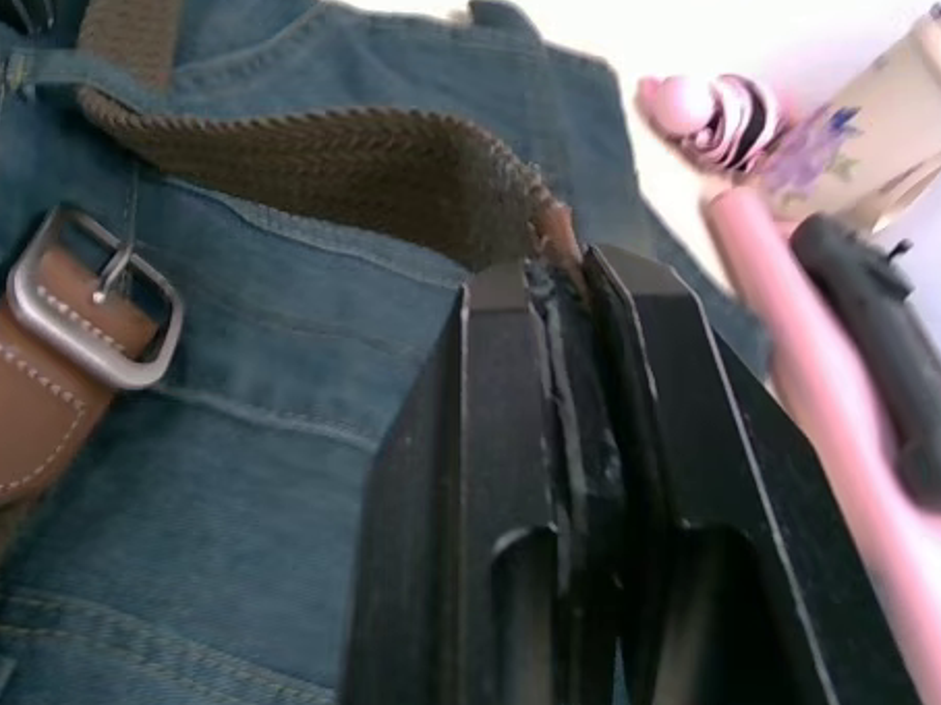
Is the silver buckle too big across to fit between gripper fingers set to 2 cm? Yes.
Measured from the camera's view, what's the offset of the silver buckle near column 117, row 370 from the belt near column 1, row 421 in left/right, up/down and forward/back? 1.6 cm to the right, 0.9 cm up, 1.8 cm forward.
